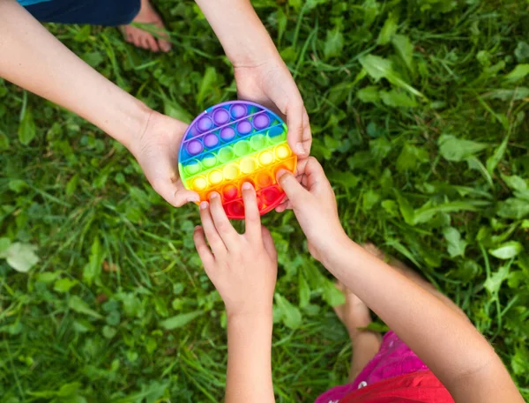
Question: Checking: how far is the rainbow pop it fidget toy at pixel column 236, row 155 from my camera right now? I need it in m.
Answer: 0.759

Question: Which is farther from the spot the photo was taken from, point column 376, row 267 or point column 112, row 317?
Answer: point column 112, row 317

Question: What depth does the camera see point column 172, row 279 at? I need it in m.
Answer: 0.990

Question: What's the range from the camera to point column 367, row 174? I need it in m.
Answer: 0.950

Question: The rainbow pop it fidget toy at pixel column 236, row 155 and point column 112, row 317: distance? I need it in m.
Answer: 0.362

